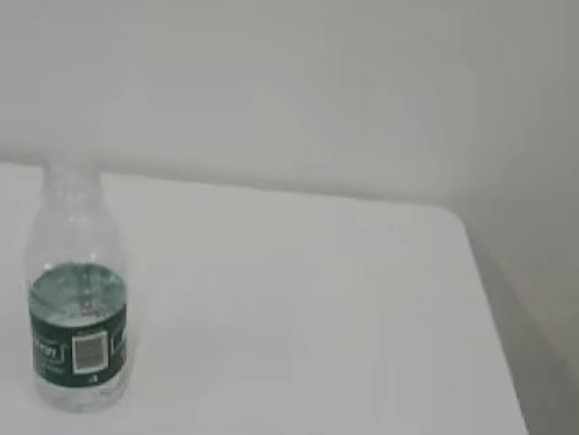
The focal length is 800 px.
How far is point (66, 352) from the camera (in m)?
0.474
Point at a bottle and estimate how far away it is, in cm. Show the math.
Location: (74, 253)
Edge pixels: (26, 288), (126, 281)
Apparent span = √((126 − 26)² + (288 − 281)²) = 100 px
True span ≈ 5.6 cm
Depth = focal length × true span ÷ apparent span = 800 × 5.6 ÷ 100 = 44.8 cm
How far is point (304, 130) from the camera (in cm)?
71.3
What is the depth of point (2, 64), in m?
0.678
